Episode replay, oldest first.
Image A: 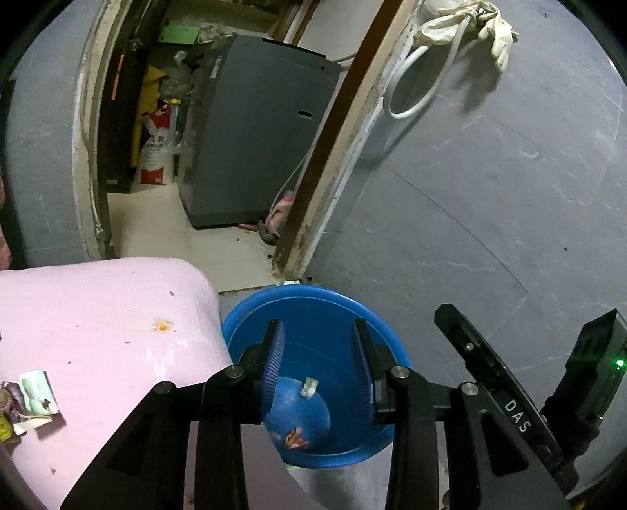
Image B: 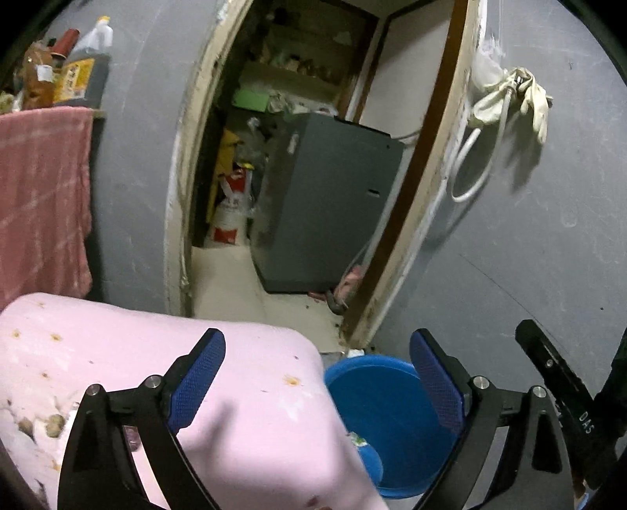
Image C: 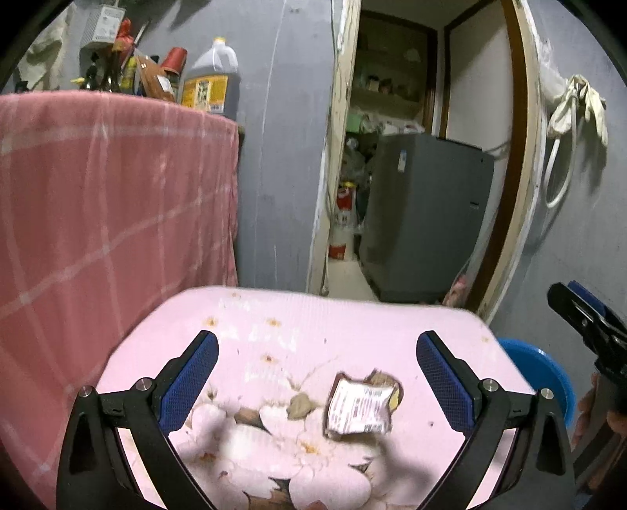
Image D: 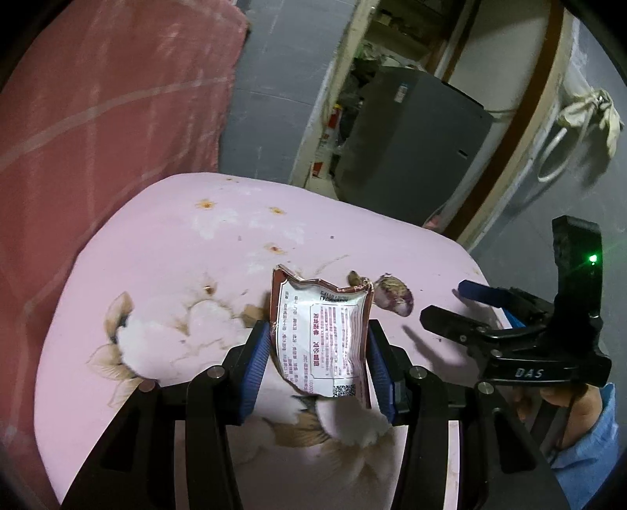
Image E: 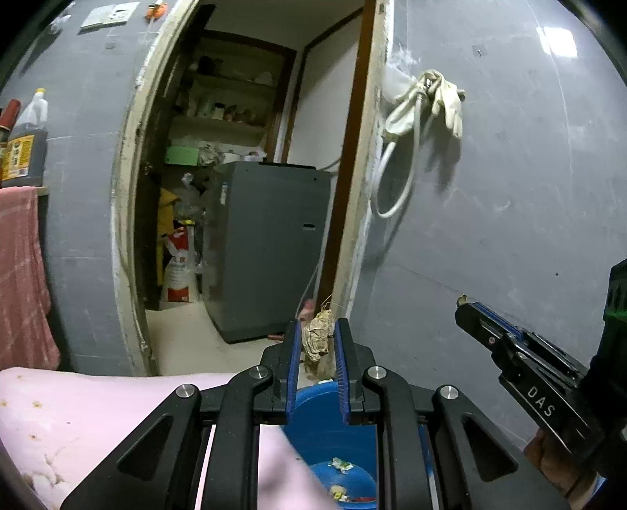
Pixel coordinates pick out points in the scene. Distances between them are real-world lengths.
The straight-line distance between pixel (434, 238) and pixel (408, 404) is 70.9 centimetres.
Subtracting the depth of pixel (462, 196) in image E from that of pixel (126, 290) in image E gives -10.2 centimetres.
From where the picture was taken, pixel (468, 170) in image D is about 100.8 centimetres away.
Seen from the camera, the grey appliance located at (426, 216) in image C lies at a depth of 98.6 centimetres.
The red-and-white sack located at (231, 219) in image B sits 143.1 centimetres from the camera.
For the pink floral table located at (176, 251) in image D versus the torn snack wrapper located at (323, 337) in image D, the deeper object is the pink floral table.
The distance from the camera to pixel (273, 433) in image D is 9.4 centimetres.
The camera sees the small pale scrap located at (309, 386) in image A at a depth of 48.2 centimetres.
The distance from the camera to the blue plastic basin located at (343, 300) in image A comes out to 38.5 centimetres.
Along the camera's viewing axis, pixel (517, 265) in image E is 44.8 centimetres out.
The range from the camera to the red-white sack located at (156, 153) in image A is 104.0 centimetres.
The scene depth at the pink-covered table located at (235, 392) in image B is 18.9 centimetres.
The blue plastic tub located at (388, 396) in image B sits 41.6 centimetres from the camera.
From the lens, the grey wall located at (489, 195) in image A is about 45.4 centimetres away.
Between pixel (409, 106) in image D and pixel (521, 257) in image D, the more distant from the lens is pixel (409, 106) in image D.
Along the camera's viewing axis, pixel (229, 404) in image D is 6.4 centimetres out.
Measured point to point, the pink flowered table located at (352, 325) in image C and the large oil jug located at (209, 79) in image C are 57.9 centimetres apart.
